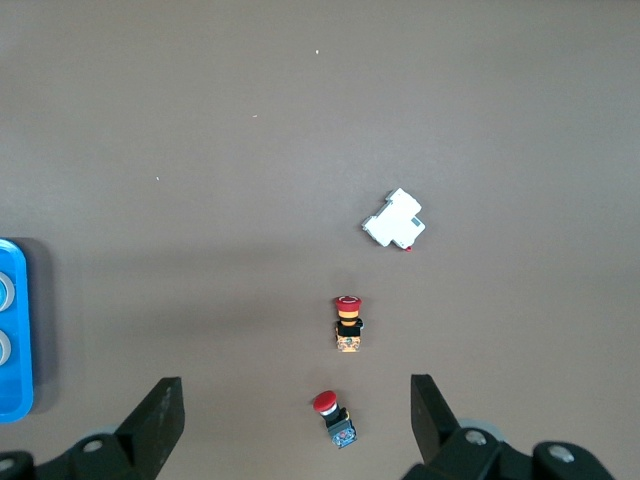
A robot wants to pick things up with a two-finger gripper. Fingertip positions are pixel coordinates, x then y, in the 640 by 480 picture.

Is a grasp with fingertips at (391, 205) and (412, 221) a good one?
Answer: No

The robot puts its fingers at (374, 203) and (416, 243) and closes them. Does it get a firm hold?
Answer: Yes

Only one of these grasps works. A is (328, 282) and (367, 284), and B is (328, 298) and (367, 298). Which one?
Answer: B

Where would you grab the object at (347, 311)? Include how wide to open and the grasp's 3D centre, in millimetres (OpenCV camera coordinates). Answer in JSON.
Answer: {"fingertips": [[329, 322], [368, 322]], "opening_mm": 58, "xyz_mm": [40, 122, 581]}

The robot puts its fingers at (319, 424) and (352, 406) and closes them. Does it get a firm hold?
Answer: Yes

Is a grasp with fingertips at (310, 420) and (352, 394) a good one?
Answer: Yes

